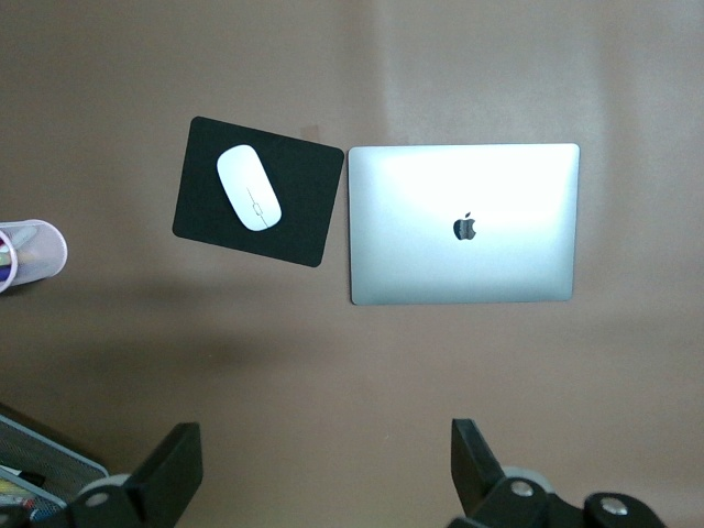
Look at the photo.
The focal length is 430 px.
The gripper is over the white mouse and must go to the laptop. Which way across the image should it move, left or right?
A. left
B. right
=> B
After rotating the image a quarter turn to the right, would the laptop sit below or above the white mouse?
A. above
B. below
=> B
Which would be more likely to stick out past the edges of a small coaster if placed on it, the laptop or the white mouse?
A. the laptop
B. the white mouse
=> A
